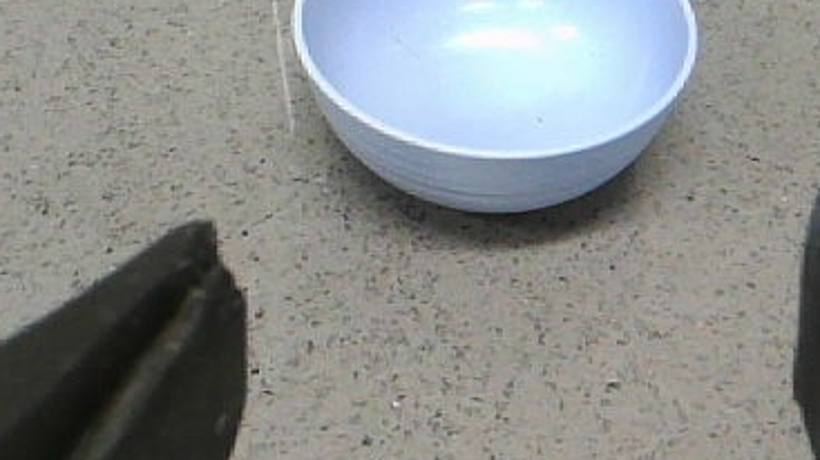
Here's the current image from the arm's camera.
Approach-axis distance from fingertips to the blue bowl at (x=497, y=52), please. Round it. 0.29 m
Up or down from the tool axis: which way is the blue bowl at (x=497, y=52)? down
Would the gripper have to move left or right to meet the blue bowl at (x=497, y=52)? left
